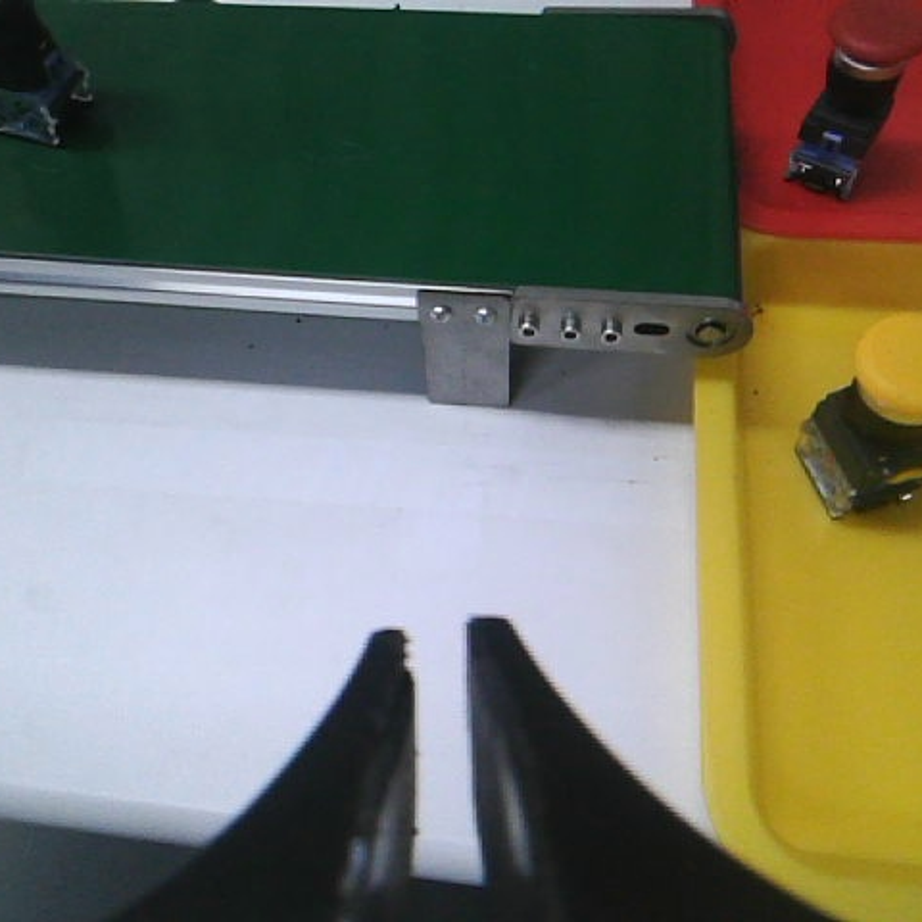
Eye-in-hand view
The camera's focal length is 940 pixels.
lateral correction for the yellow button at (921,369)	Right.
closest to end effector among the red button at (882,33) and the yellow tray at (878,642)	The yellow tray.
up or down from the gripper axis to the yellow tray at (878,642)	Down.
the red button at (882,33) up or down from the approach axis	Up.
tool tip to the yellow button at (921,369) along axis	18.0 cm.
